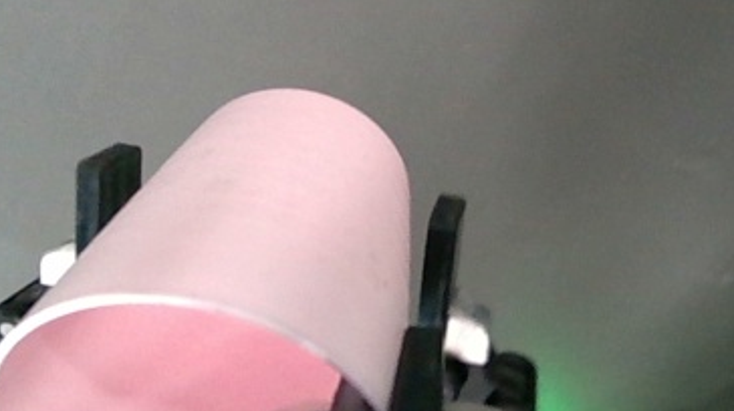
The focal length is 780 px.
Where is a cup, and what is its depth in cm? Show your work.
Location: (267, 228)
Edges: (1, 344), (408, 227)
Span in pixels = sqrt((408 - 1)^2 + (344 - 227)^2) = 423 px
Actual span: about 8.6 cm
Distance from the camera = focal length * actual span / span in pixels = 780 * 8.6 / 423 = 15.9 cm
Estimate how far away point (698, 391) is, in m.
0.812
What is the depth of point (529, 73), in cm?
59.2
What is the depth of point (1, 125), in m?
0.580
